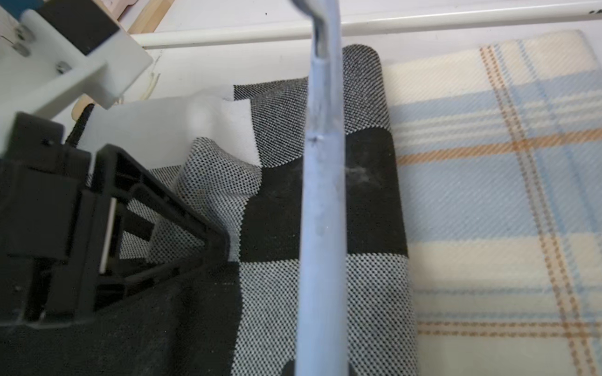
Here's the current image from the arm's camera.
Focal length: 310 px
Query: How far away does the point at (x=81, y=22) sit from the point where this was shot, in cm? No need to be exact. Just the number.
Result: 17
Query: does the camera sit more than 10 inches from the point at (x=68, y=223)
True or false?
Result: false
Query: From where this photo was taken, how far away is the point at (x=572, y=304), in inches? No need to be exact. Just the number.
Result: 6
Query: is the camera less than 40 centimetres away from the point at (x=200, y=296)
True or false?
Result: true
